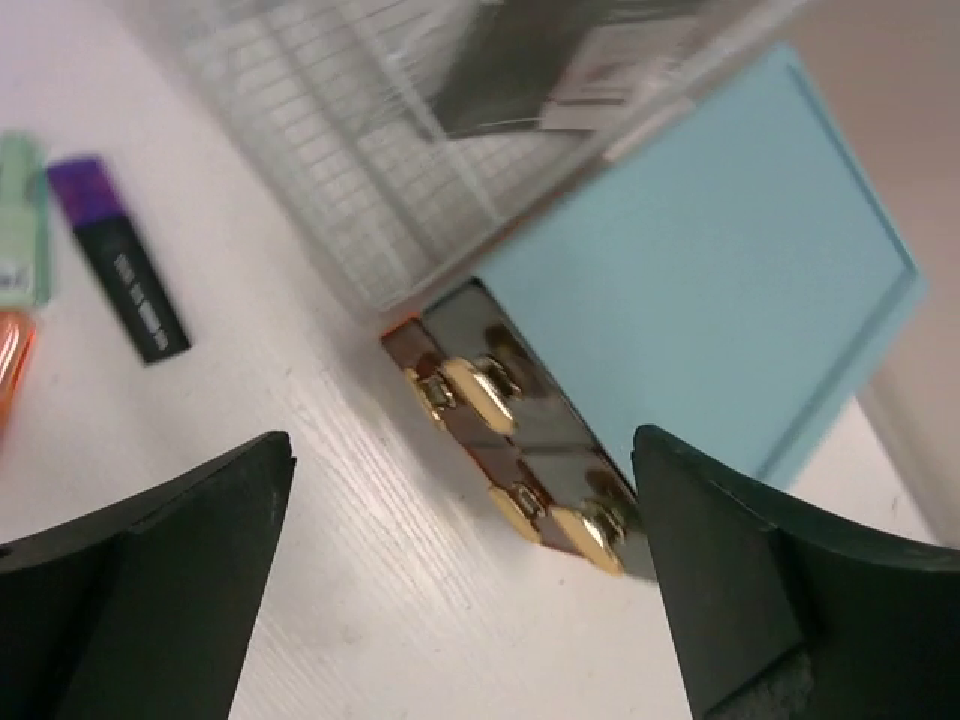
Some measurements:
Prompt: can u tell if the purple marker is left or right of gripper
Tell me briefly.
Response: Left, no doubt.

Prompt: tool tip to the purple cap, distance please
Tell me briefly.
Response: About 248mm from the purple cap.

Prompt: how far ahead of the gripper tips is the purple marker along its axis
Tell me briefly.
Response: 149mm forward.

